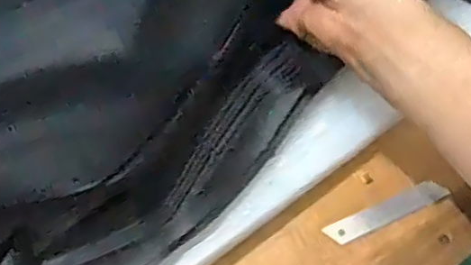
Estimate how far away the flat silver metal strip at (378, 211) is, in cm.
46.9
